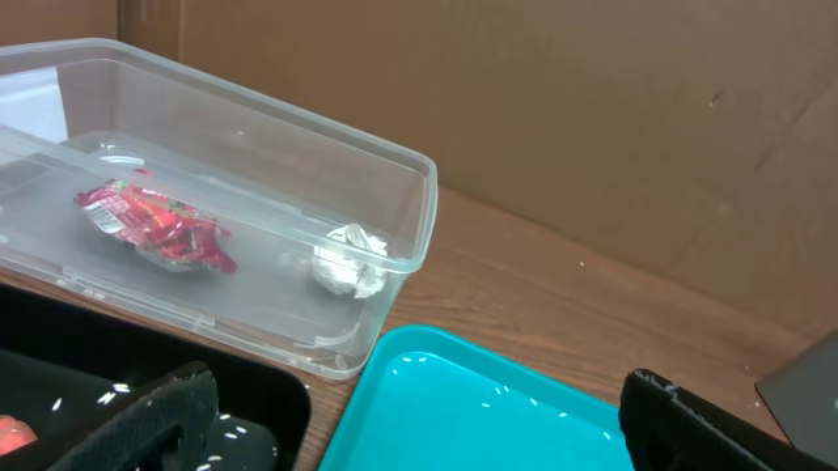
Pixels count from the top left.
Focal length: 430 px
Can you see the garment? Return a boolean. False
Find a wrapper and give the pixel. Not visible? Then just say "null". 159,226
